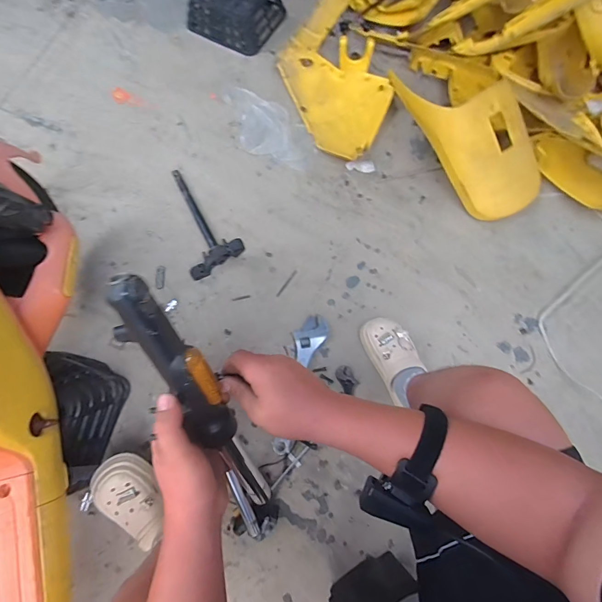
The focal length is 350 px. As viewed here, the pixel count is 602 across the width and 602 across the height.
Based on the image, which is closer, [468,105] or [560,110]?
[468,105]

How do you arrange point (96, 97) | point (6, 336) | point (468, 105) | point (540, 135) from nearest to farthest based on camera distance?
point (6, 336)
point (468, 105)
point (540, 135)
point (96, 97)

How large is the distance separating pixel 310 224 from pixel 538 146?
0.737 metres

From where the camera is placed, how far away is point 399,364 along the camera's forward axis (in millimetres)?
840

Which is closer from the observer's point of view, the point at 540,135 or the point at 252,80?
the point at 540,135

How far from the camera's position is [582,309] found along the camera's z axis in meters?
0.961

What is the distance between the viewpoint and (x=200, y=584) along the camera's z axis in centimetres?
30.6

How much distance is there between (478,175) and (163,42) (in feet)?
4.008

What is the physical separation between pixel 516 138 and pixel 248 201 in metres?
0.790

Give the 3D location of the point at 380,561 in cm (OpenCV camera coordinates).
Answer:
(16.3, 53.2, 72.0)

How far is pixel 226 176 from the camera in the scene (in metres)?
1.111

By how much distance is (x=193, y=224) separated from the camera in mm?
1037

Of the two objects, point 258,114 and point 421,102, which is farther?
point 258,114

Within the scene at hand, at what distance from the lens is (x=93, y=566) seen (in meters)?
0.771

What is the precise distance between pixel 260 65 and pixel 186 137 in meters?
0.385

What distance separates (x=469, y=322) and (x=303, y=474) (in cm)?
58.3

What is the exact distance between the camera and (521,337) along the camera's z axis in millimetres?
946

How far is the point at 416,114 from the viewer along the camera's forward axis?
1031 millimetres

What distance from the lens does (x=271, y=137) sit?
1.141m

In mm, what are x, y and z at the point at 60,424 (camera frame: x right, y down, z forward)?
(-475, 244, 697)

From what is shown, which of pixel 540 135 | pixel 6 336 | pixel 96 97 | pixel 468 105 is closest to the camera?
pixel 6 336

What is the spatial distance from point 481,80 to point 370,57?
1.257 ft

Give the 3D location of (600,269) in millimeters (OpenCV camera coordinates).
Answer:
(857, -90, 1007)
